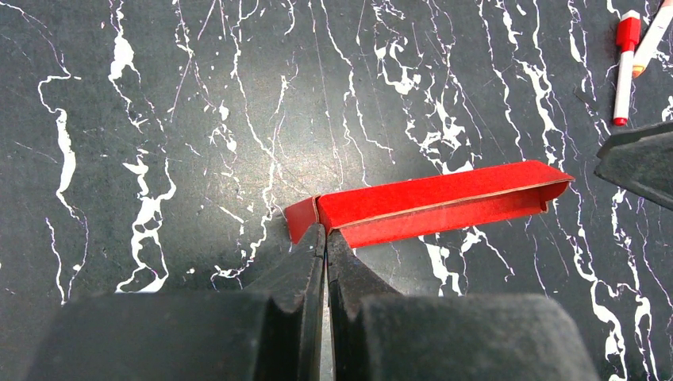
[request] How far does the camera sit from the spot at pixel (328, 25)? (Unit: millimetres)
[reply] 247 millimetres
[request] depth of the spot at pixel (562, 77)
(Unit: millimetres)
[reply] 302 millimetres
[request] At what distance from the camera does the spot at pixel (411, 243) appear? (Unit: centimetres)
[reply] 24.7 centimetres
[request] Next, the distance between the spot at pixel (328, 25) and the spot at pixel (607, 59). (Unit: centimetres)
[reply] 27.2 centimetres
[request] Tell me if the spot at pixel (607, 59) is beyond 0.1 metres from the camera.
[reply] Yes
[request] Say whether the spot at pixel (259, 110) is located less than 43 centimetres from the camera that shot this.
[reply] Yes
